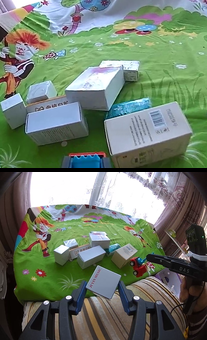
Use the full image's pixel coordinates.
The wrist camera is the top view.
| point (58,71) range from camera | 40.7 cm |
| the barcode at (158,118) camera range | 21.2 cm |
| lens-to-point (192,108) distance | 27.2 cm |
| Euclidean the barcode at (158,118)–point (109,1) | 50.1 cm |
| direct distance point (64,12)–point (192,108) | 51.3 cm |
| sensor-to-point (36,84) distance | 33.4 cm |
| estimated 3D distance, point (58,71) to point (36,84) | 8.3 cm |
